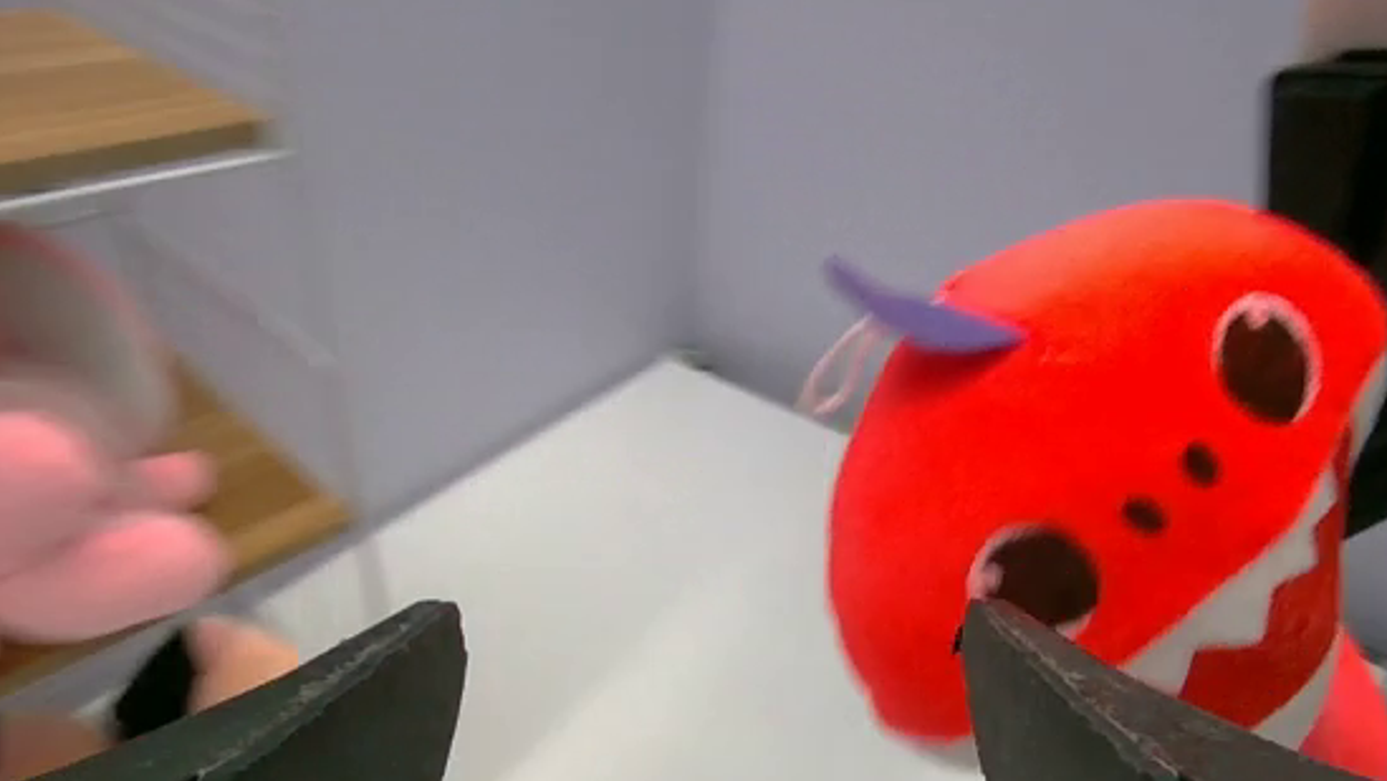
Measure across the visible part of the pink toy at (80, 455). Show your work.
Real size: about 14.1 cm
Endpoints: (80, 261), (80, 638)
Size in pixels = 638 - 261 = 377 px
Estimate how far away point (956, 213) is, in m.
0.850
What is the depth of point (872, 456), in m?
0.207
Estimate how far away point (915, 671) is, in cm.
19.9
